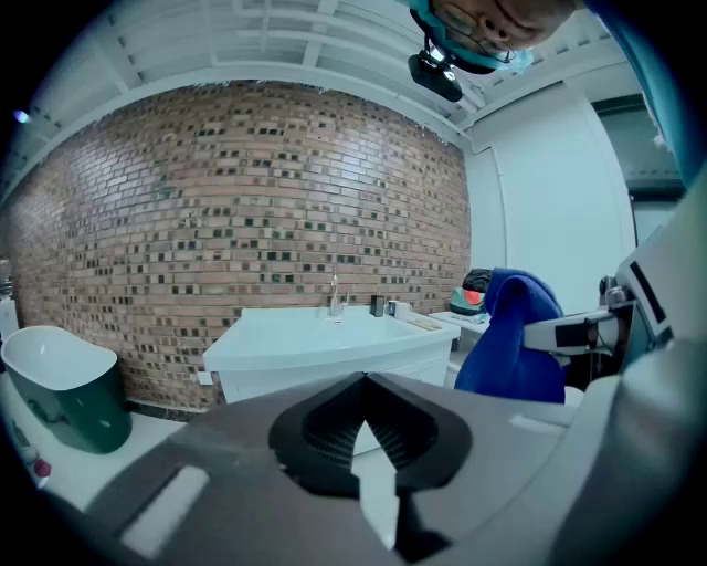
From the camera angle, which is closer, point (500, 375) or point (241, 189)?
point (500, 375)

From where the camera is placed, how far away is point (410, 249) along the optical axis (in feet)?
3.86

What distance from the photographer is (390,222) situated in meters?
1.10

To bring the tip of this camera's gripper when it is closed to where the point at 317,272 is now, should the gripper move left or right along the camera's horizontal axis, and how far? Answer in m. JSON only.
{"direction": "left", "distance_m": 0.250}

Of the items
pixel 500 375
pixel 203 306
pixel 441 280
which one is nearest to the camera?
pixel 500 375

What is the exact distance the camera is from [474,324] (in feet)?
3.07

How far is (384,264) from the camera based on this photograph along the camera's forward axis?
1107 mm

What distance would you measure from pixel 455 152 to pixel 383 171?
106.0cm

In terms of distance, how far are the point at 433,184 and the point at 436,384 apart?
1481mm

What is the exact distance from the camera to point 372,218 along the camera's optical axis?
1.04m

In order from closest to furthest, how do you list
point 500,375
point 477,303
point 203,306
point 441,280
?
point 500,375
point 203,306
point 477,303
point 441,280

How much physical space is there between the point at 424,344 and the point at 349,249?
0.68 meters

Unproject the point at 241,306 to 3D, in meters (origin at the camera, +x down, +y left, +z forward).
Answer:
(0.106, 0.650, 0.804)

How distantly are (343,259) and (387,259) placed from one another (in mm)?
310

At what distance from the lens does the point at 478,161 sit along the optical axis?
1.22m

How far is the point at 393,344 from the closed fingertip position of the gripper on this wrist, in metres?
0.51

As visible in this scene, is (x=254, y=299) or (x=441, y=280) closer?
(x=254, y=299)

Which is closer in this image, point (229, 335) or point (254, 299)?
point (229, 335)

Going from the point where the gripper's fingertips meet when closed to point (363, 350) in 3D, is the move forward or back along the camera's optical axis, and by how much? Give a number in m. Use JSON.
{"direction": "forward", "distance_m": 0.424}

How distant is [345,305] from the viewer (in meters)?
0.98

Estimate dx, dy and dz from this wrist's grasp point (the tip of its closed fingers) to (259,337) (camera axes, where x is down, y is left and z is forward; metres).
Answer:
(0.136, 0.386, 0.450)

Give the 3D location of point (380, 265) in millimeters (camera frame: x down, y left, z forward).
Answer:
(-145, -141, 1096)

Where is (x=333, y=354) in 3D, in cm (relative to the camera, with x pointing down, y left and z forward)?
(20.8, 8.2, 49.4)

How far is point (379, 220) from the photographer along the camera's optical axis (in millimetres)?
1062

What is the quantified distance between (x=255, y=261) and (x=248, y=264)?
0.05 meters

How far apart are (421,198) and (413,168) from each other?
258 mm

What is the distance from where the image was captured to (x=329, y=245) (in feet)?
3.14
